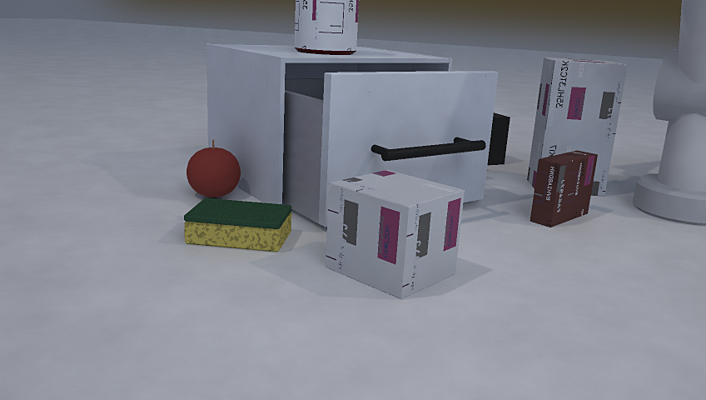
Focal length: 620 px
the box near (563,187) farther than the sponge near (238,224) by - 4.4 in
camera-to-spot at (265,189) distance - 27.6 in
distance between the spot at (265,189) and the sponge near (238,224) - 5.7 in
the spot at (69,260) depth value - 20.6 in
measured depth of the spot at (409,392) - 14.4 in
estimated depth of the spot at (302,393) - 14.2 in
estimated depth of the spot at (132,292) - 18.6 in
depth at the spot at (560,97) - 30.7 in
